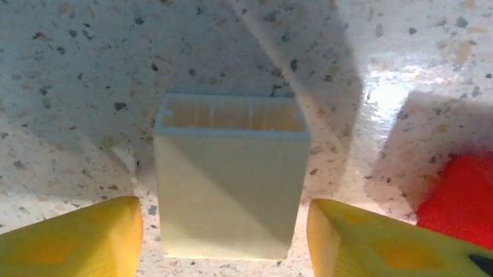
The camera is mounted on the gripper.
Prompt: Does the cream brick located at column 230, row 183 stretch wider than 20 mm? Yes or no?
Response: Yes.

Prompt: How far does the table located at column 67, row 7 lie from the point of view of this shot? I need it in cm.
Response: Roughly 7.3 cm from the viewpoint.

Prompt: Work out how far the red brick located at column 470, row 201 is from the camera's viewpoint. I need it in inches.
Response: About 3.1 in.

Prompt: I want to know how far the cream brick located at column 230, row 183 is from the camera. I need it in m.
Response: That's 0.076 m.

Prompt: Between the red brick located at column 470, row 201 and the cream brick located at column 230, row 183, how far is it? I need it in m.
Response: It comes to 0.055 m.

